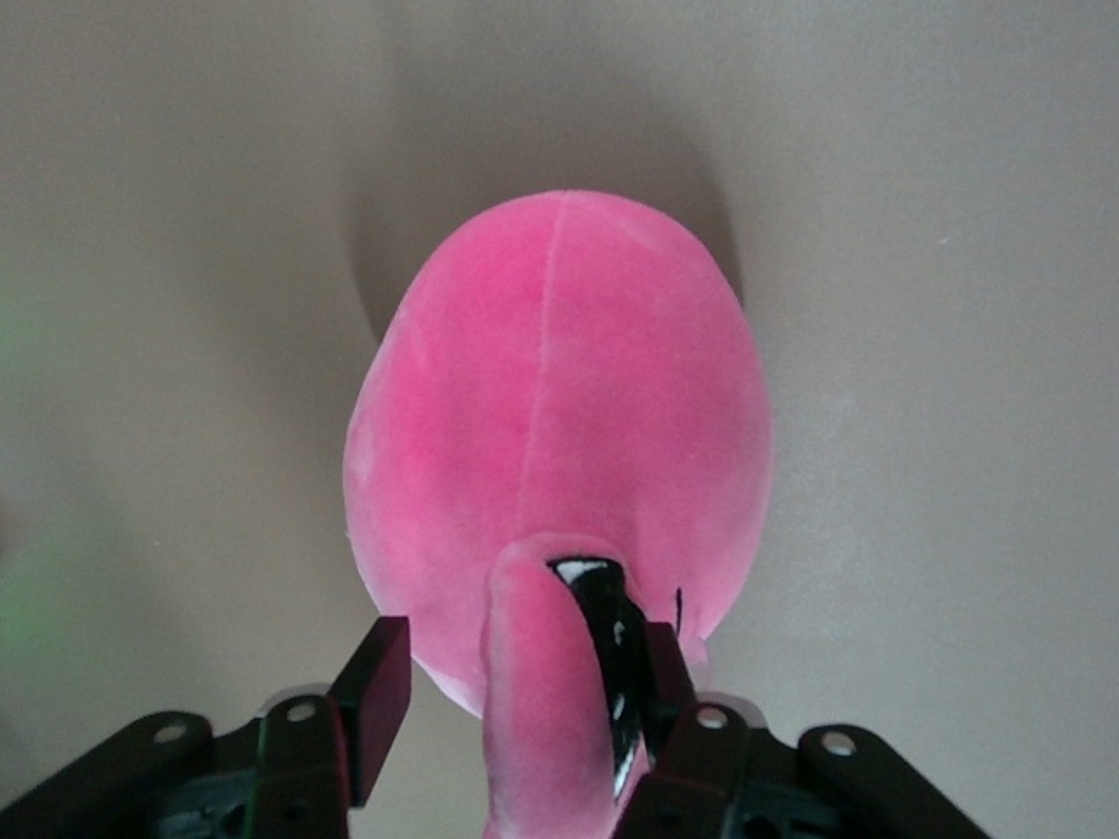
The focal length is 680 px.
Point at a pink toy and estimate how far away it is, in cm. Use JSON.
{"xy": [565, 406], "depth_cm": 16.0}
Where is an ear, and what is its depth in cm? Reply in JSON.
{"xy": [549, 752], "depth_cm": 11.7}
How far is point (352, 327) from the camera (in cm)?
28.8
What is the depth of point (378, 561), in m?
0.18
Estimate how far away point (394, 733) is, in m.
0.15
